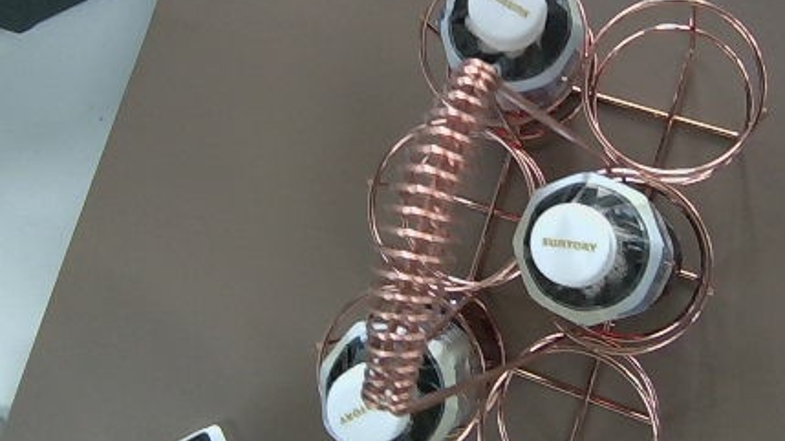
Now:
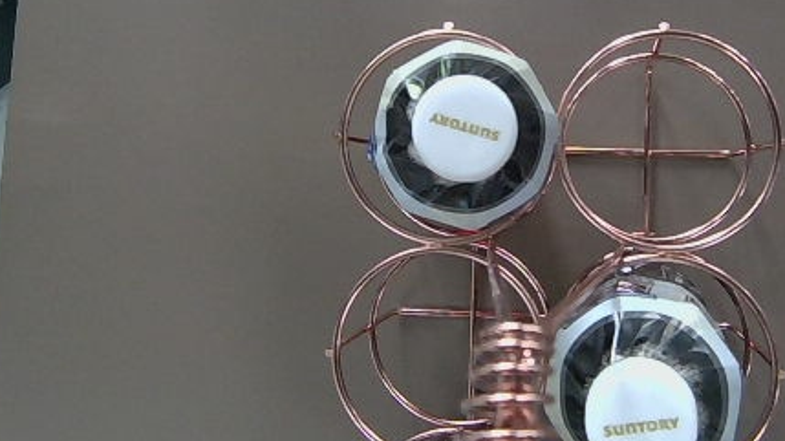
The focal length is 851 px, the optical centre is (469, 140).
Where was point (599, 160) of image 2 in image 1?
[628, 114]
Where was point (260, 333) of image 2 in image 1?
[320, 180]
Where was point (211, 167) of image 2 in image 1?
[318, 38]
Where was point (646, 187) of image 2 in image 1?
[662, 146]
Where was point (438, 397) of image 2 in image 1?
[444, 269]
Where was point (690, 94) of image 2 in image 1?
[722, 79]
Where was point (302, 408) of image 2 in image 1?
[335, 248]
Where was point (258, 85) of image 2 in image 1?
out of view
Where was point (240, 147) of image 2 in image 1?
[345, 28]
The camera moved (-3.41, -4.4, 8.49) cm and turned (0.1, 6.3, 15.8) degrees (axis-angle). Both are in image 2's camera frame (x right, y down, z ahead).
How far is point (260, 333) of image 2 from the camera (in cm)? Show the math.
In image 1: (320, 180)
Lens distortion: small
With the camera's turn undone = (320, 180) rotated by (-0.1, -6.3, -15.8) degrees = (240, 236)
Parallax in y = 236 − 333 = -97 px
Pixels from centre = 236 − 140 = 96 px
Depth = (focal length × move down − pixels from centre × move ahead) ÷ parallax = (851 × (-4.4) − 96 × 8.49) ÷ (-97) = (-3744.4 − 815.04) ÷ (-97) = -4559.44 ÷ (-97) = 47.0 cm
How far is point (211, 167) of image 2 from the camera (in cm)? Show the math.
In image 1: (318, 38)
Lens distortion: small
With the camera's turn undone = (318, 38) rotated by (-0.1, -6.3, -15.8) degrees = (198, 96)
Parallax in y = 96 − 167 = -71 px
Pixels from centre = 96 − 140 = -44 px
Depth = (focal length × move down − pixels from centre × move ahead) ÷ parallax = (851 × (-4.4) − (-44) × 8.49) ÷ (-71) = (-3744.4 − (-373.56)) ÷ (-71) = -3370.84 ÷ (-71) = 47.5 cm
